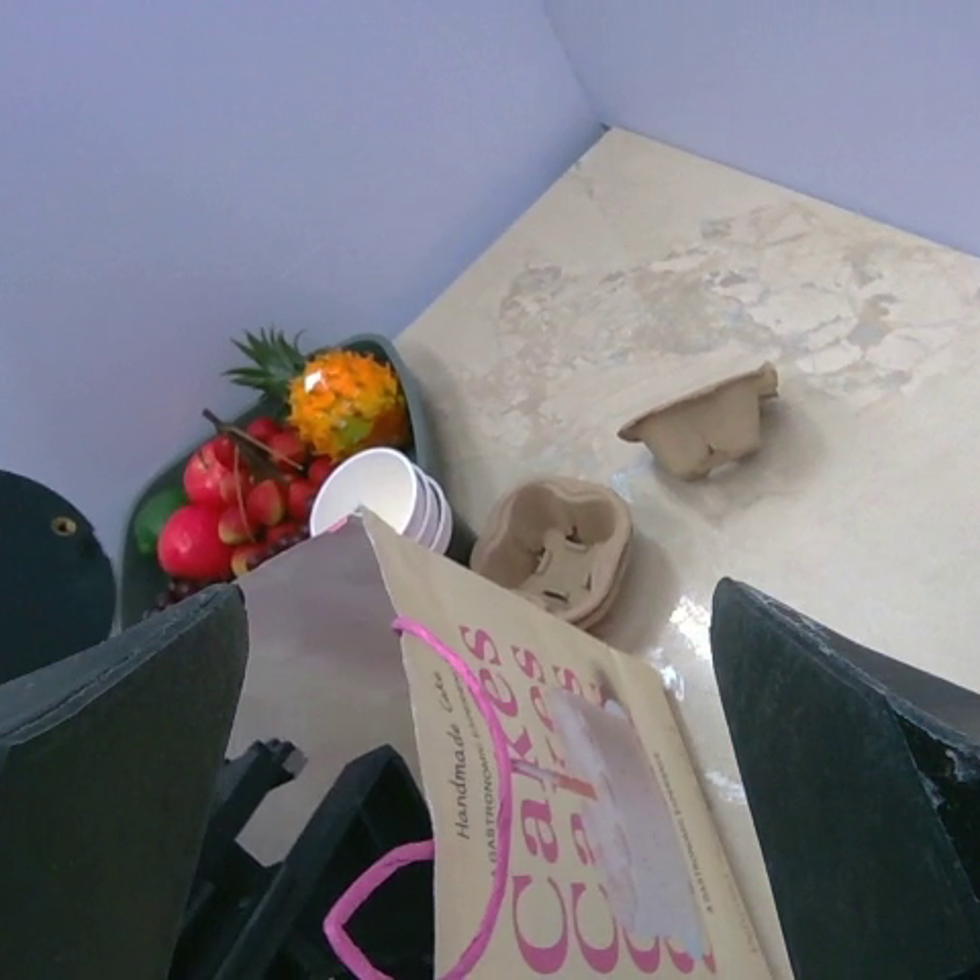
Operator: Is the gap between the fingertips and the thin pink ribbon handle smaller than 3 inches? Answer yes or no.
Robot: no
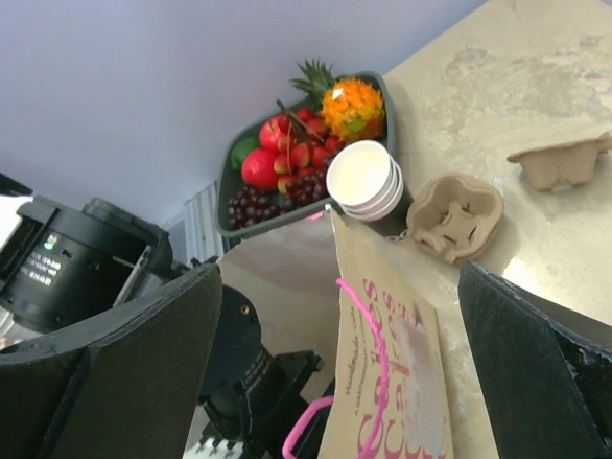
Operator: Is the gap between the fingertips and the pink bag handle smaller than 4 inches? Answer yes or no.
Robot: no
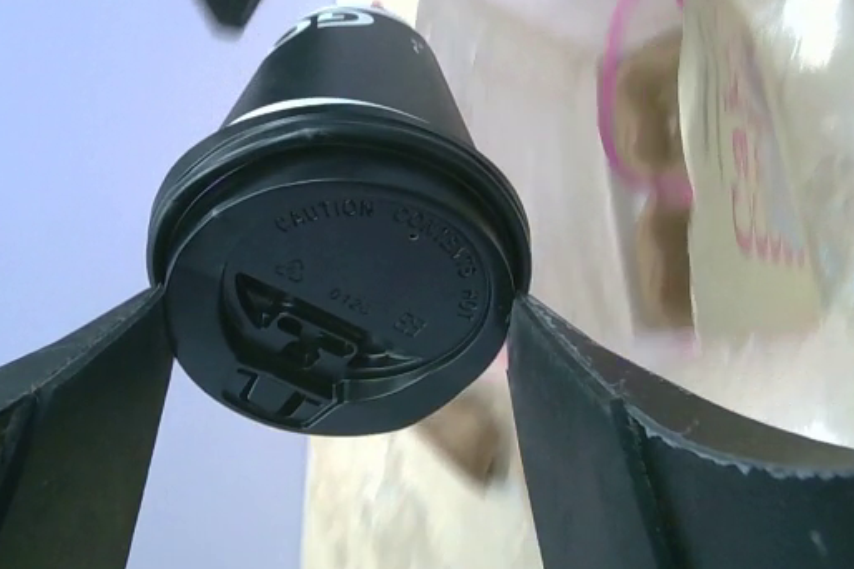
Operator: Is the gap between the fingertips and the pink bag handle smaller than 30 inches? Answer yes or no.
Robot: yes
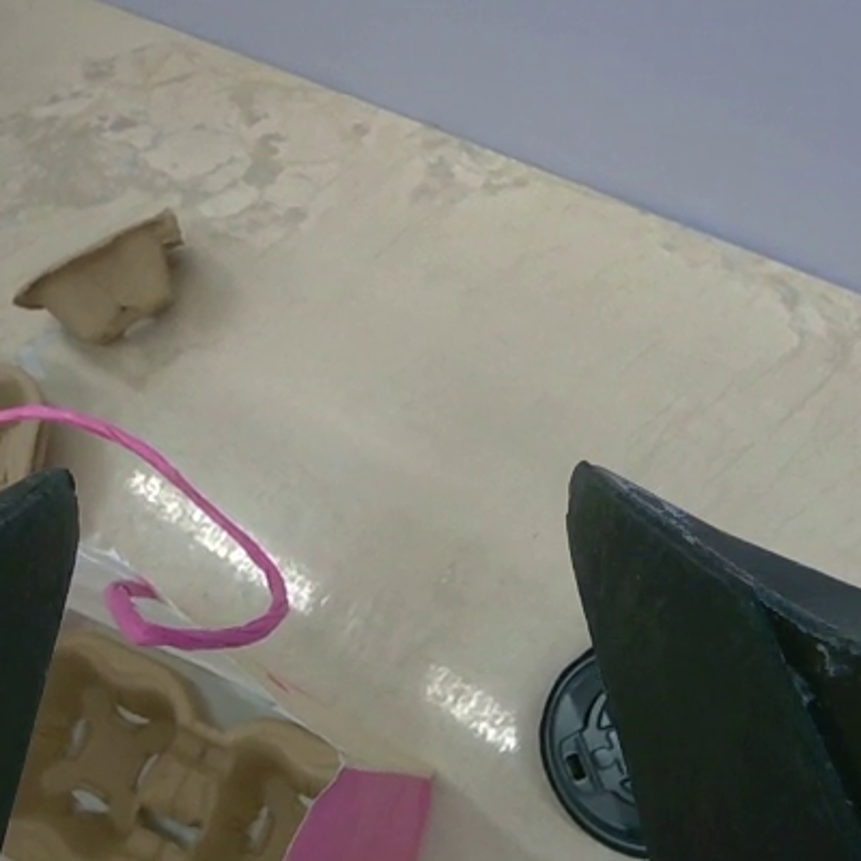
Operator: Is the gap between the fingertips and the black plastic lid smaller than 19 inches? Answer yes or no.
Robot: yes
